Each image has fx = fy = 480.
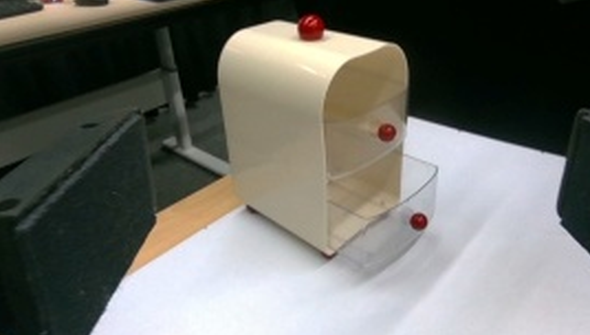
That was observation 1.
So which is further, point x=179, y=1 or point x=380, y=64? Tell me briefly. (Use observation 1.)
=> Point x=179, y=1 is the more distant one.
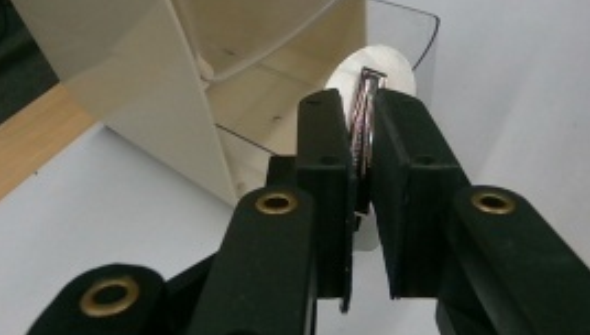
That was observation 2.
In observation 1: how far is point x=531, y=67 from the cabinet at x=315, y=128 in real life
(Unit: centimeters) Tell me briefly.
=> About 73.6 cm, straight-line.
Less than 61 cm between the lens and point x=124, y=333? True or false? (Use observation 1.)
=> True
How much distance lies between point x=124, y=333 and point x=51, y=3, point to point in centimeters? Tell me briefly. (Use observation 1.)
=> Best guess: 139.0 cm.
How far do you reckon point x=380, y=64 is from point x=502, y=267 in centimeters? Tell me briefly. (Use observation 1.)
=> The distance is about 24.0 cm.
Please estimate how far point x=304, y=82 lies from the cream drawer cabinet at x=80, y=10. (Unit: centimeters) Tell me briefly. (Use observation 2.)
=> I get 14.8 cm.
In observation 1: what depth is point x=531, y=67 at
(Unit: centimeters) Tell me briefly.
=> 96.0 cm.
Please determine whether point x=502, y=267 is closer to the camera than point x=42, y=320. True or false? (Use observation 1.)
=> False
